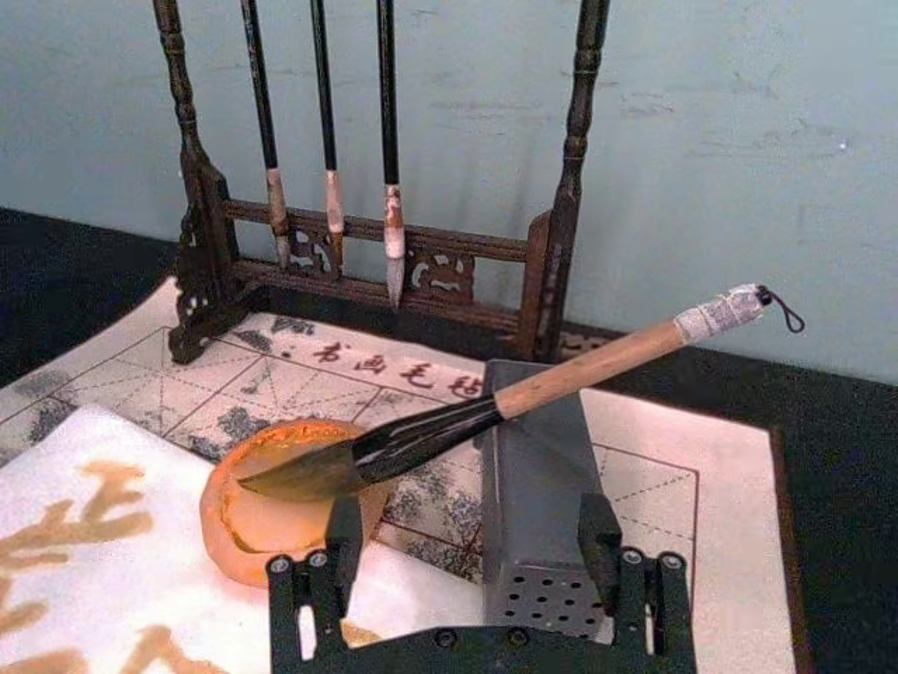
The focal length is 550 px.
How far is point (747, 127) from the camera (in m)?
0.347
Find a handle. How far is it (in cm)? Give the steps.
Position in the image: (737, 308)
Edges: (500, 409), (760, 297)
Apparent size = sqrt((760 - 500)**2 + (409 - 297)**2) = 283 px
Physical size ~ 11.1 cm
Distance from the camera = focal length * physical size / apparent size = 550 * 11.1 / 283 = 21.6 cm
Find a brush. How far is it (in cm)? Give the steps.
Position in the image: (394, 448)
Edges: (272, 495), (769, 303)
Apparent size = sqrt((769 - 272)**2 + (495 - 303)**2) = 533 px
Physical size ~ 23.7 cm
Distance from the camera = focal length * physical size / apparent size = 550 * 23.7 / 533 = 24.5 cm
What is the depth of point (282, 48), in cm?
44.4
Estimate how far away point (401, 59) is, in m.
0.411
